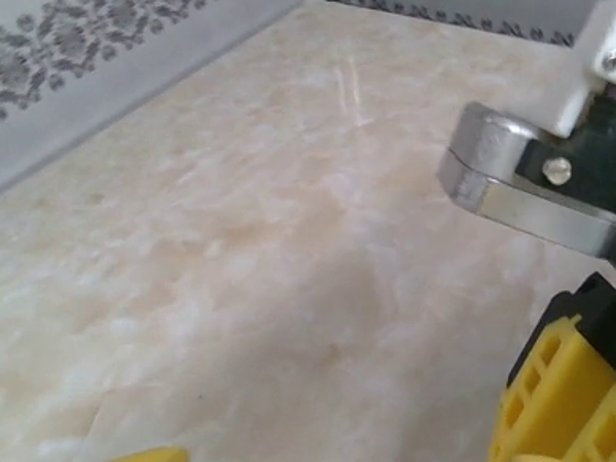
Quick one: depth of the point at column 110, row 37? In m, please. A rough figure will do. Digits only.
0.61
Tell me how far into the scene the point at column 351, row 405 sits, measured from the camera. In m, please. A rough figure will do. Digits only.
0.33
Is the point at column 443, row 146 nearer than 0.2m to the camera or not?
No
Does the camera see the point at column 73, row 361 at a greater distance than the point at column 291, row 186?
No
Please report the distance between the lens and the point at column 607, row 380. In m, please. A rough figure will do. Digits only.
0.18
